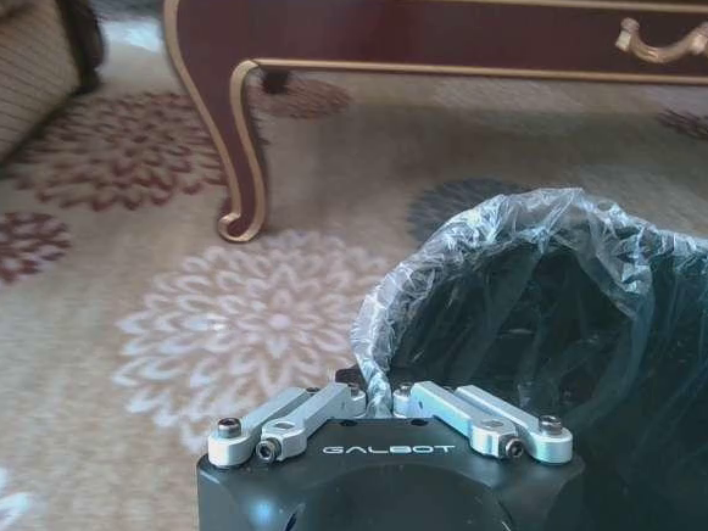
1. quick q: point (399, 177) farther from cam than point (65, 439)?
yes
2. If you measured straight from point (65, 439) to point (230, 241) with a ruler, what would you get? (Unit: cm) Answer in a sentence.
The distance from point (65, 439) to point (230, 241) is 40.2 cm.
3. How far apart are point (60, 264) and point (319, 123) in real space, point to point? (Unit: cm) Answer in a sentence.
The 3D distance between point (60, 264) and point (319, 123) comes to 70.9 cm.
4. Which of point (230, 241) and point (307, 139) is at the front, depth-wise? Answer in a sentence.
Of point (230, 241) and point (307, 139), the shallower in depth is point (230, 241).
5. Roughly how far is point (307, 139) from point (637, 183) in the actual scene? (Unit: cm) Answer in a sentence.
Point (637, 183) lies at a distance from point (307, 139) of about 77.2 cm.
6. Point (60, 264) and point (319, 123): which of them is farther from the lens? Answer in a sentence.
In this photo, of point (60, 264) and point (319, 123), the more distant one is point (319, 123).
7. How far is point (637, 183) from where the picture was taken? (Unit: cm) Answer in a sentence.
Point (637, 183) lies at roughly 109.7 cm from the camera.
